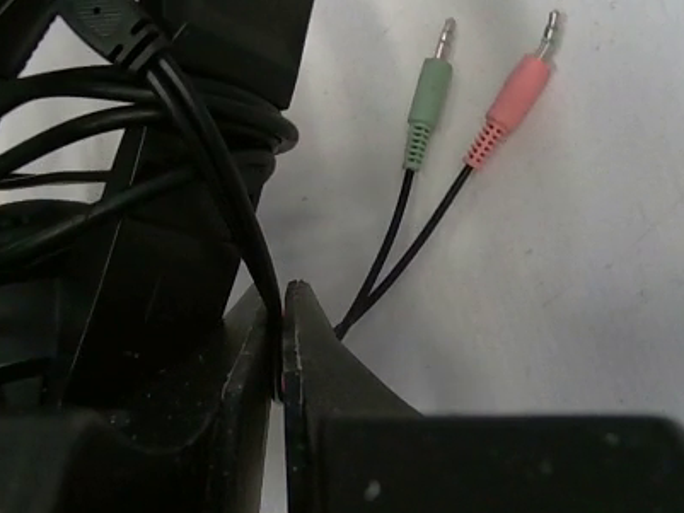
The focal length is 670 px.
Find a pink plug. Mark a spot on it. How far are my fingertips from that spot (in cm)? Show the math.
Where the fingertips would meet: at (280, 299), depth ≈ 14.9 cm
Pink plug: at (526, 82), depth ≈ 17.9 cm
Ahead = object depth - fingertip depth = 17.9 - 14.9 = 3.0 cm
Right of the fingertips ≈ 6.5 cm
Down from the fingertips ≈ -5.5 cm
Straight-line distance = sqrt(ahead^2 + right^2 + down^2) = sqrt(3.0^2 + 6.5^2 + (-5.5)^2) = 9.0 cm
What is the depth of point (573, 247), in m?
0.173
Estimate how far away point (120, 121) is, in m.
0.106
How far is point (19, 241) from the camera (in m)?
0.108
